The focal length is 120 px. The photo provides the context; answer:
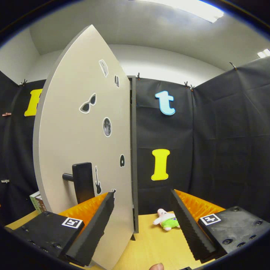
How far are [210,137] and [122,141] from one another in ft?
2.983

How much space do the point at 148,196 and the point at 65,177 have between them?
3.388 ft

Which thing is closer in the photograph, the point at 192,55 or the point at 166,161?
the point at 166,161

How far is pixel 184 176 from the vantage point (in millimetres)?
1099

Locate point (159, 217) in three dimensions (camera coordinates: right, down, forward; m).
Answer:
(0.159, 0.630, 0.616)

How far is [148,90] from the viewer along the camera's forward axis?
109.3cm

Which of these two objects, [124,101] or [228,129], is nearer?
[124,101]

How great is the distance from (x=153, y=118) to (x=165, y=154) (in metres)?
0.389

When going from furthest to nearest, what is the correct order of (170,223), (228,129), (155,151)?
(155,151) → (228,129) → (170,223)

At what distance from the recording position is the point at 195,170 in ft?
3.464

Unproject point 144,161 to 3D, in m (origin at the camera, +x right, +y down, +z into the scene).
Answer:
(0.078, 0.255, 0.997)

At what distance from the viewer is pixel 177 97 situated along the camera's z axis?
3.874 feet

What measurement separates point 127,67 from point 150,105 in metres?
0.540

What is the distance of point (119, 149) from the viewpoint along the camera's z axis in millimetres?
348

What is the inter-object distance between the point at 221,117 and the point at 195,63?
1409mm

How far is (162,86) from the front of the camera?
3.784 ft

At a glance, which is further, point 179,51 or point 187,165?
point 179,51

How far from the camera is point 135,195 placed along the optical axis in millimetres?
405

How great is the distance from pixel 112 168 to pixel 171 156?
889mm

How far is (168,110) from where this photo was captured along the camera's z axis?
3.636 feet

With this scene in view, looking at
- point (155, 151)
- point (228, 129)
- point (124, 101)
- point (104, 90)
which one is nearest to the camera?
point (104, 90)

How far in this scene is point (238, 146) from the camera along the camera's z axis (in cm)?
62.4

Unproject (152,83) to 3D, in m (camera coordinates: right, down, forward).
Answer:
(0.180, -0.603, 1.124)
